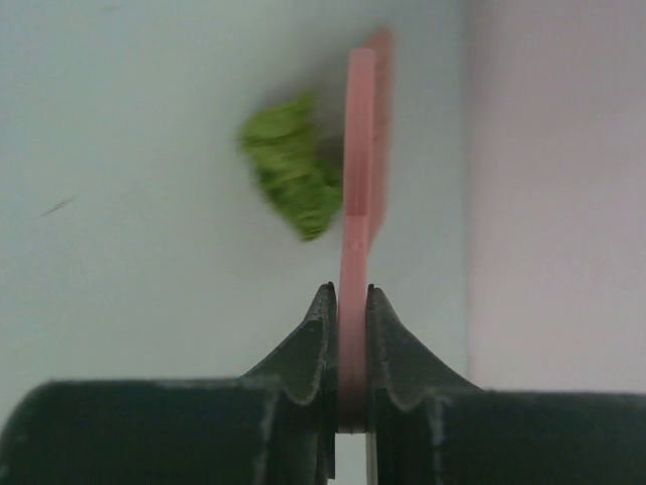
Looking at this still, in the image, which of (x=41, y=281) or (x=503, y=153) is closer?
(x=41, y=281)

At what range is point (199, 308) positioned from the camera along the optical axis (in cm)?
22.5

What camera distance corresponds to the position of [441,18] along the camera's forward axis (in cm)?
23.9

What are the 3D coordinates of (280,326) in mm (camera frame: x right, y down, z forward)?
(-26, 52, 270)

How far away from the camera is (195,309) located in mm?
224

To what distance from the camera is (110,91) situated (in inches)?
6.22

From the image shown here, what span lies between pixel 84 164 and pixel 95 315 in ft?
0.219

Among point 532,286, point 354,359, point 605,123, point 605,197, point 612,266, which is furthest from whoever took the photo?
point 532,286

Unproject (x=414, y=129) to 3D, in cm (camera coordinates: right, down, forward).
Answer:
(5.7, -7.0, 26.6)

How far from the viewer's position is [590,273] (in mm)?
285

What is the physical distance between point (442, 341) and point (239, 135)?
12.71 inches

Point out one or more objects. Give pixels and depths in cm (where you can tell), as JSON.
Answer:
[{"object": "flat pink plastic brush", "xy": [360, 152]}, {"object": "crumpled green paper scrap", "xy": [292, 180], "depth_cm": 20.8}]

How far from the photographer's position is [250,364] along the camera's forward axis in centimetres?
26.8

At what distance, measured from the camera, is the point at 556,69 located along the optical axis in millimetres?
225

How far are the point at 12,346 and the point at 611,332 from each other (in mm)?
354

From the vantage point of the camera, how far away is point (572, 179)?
0.256 metres

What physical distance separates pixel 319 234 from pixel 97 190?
0.118 meters
